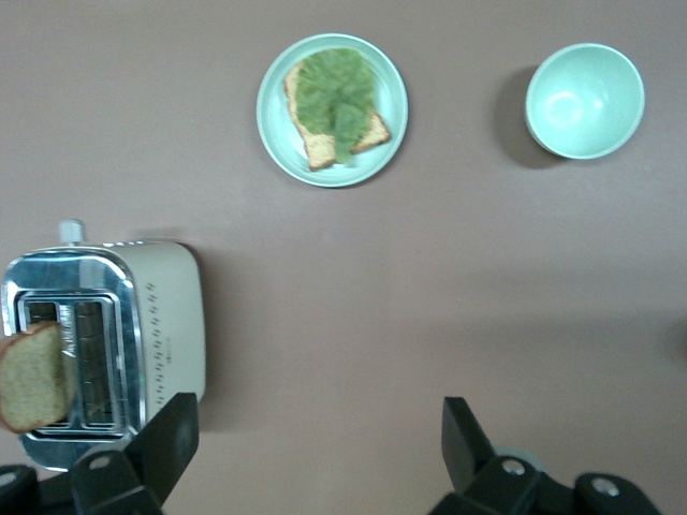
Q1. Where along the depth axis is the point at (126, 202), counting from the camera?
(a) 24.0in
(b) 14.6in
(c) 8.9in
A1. (a)

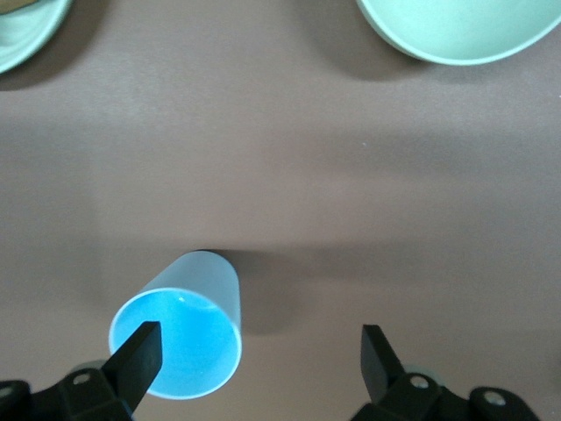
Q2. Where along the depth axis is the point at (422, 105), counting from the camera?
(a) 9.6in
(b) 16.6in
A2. (a)

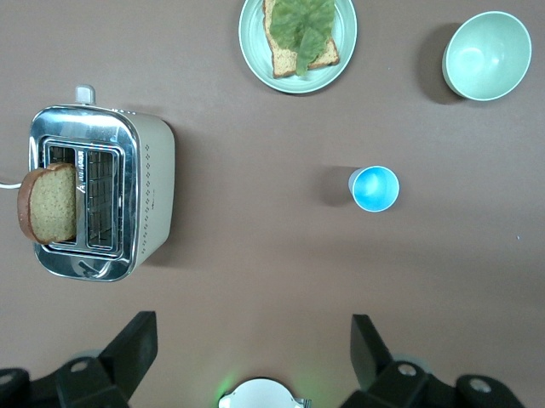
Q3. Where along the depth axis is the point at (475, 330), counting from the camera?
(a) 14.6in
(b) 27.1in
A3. (b)

